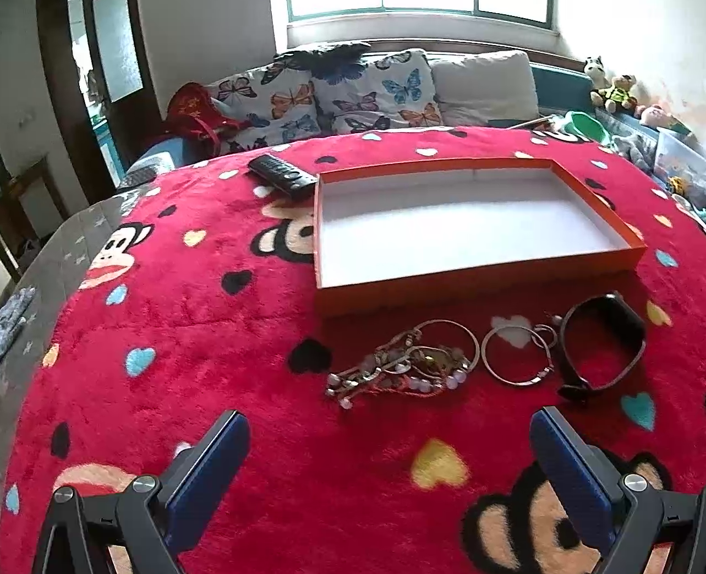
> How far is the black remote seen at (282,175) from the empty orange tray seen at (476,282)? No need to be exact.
11 inches
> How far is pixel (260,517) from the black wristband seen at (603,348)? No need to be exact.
10 inches
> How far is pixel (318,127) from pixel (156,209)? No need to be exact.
54 inches
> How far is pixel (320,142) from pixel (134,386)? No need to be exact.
18 inches
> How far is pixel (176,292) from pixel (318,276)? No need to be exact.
6 inches
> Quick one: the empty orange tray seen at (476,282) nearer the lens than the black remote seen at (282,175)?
yes
